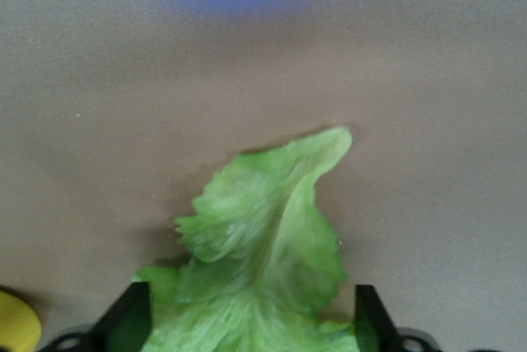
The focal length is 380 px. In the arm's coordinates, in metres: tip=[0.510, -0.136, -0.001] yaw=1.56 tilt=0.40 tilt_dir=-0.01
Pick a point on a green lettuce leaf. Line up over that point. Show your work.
Green lettuce leaf: pixel (237, 326)
Going straight down, the gripper lands at: (255, 295)
Gap right in the picture: about -0.006 m
Gap up in the picture: about 0.007 m (as if seen from straight overhead; perspective puts the point's pixel below the landing spot)
Picture right, in the arm's axes = (cos(yaw), sin(yaw)) = (cos(1.56), sin(1.56)) = (0.011, 1.000)
Picture up, in the arm's axes = (-sin(yaw), cos(yaw)) = (-1.000, 0.011)
Move = gap right * picture right + gap up * picture up = -0.006 * (0.011, 1.000) + 0.007 * (-1.000, 0.011) = (-0.007, -0.006) m
New position = tip + move = (0.510, -0.136) + (-0.007, -0.006) = (0.503, -0.142) m
Distance to move = sqrt((-0.007)^2 + (-0.006)^2) = 0.009 m
Lined up to begin with (within 0.02 m)? 0.009 < 0.02, so yes
